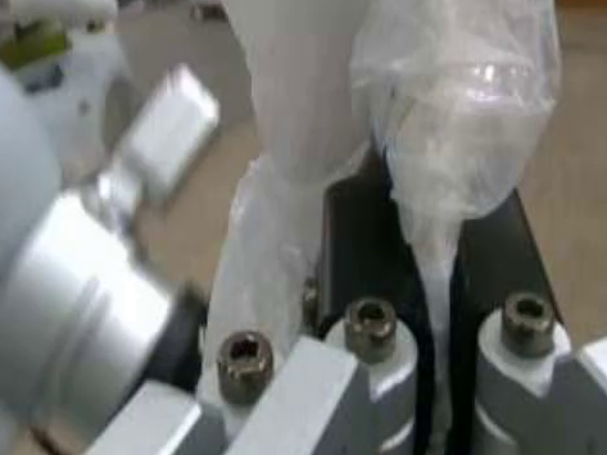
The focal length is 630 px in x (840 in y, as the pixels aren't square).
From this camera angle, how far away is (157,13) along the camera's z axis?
2.854m

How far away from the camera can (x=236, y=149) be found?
59.94 inches

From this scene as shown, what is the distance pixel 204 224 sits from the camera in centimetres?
127.7

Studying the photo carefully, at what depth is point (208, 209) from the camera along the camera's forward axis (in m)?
1.322

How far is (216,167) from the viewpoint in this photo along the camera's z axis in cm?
146.9

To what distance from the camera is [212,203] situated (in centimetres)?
133.8

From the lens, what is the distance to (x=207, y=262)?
1.163 meters

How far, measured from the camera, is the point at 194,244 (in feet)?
4.015
